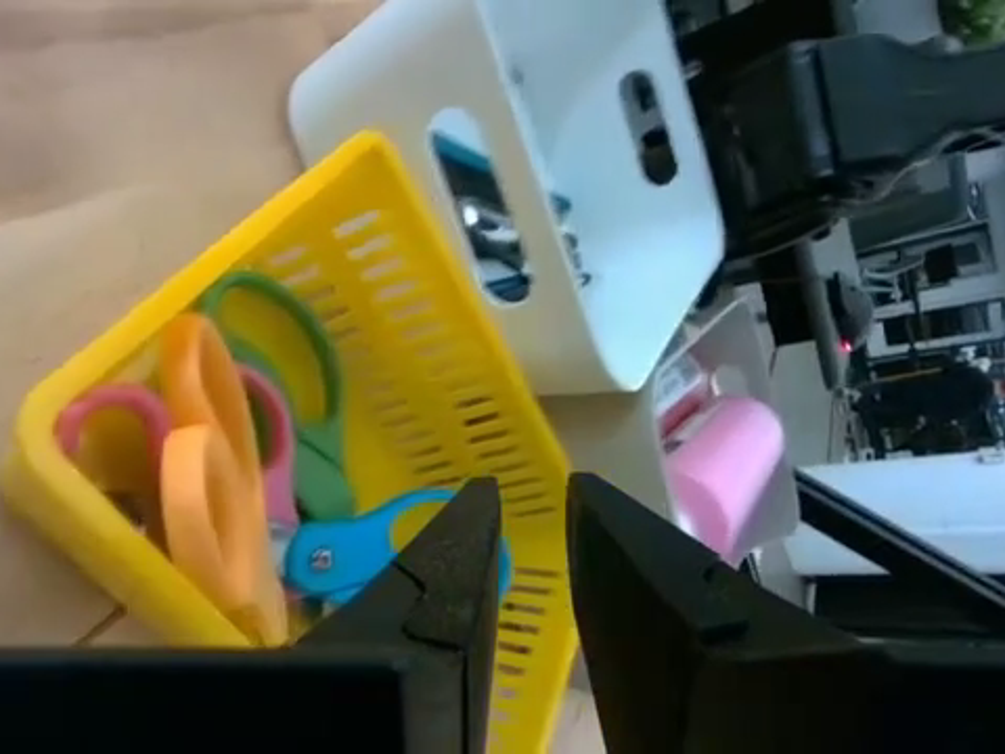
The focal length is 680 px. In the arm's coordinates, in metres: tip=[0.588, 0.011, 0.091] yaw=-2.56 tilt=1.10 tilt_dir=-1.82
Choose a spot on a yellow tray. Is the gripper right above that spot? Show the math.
Yellow tray: at (421, 315)
Where the gripper would land: (180, 532)
Offset right in the picture ≈ 0.044 m
Offset up in the picture ≈ 0.063 m
Picture right, in the arm's axes = (cos(yaw), sin(yaw)) = (cos(-2.56), sin(-2.56)) = (-0.836, -0.549)
Picture up, in the arm's axes = (-sin(yaw), cos(yaw)) = (0.549, -0.836)
Move = offset right * picture right + offset up * picture up = 0.044 * (-0.836, -0.549) + 0.063 * (0.549, -0.836) = (-0.002, -0.077) m
Goal = tip + move = (0.588, 0.011) + (-0.002, -0.077) = (0.586, -0.066) m
Length of the move = sqrt((-0.002)^2 + (-0.077)^2) = 0.077 m
Lined up (within 0.02 m)? 0.077 >= 0.02, so no
